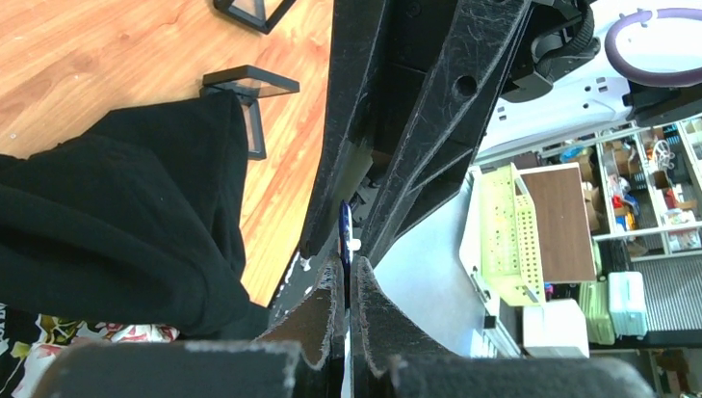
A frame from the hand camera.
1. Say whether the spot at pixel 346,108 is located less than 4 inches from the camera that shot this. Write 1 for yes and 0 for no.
0
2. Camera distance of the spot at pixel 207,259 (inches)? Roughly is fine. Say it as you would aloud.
ten inches
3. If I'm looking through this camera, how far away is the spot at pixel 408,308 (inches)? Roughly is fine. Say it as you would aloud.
twenty-five inches
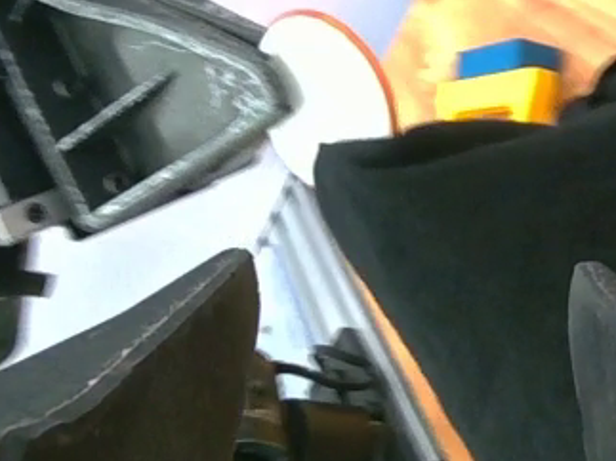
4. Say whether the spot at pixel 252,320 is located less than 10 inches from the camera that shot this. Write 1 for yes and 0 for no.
1
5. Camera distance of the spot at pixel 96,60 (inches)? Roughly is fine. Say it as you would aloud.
nine inches
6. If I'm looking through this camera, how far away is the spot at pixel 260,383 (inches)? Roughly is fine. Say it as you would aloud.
nineteen inches
